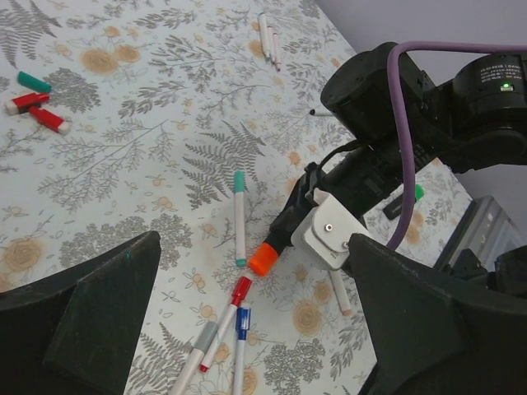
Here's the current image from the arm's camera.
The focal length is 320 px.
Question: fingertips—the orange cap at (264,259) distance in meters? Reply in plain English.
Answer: From the fingertips, the distance to the orange cap at (264,259) comes to 0.235 m.

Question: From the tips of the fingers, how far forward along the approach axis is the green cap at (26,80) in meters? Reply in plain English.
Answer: In the pointing direction, the distance still to close between the jaws and the green cap at (26,80) is 0.239 m.

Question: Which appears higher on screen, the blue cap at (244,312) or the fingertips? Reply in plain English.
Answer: The fingertips are higher in the shot.

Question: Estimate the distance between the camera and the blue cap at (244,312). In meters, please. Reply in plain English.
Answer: The scene depth at the blue cap at (244,312) is 0.350 m.

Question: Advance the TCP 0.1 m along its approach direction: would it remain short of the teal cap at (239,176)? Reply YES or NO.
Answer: YES

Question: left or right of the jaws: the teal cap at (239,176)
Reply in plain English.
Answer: To reach the teal cap at (239,176), the hand has to go left.

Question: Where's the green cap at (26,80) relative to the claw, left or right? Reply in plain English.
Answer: With the gripper as reference, the green cap at (26,80) sits to the left.

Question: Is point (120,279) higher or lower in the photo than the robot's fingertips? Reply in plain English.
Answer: Point (120,279) is lower in the photo.

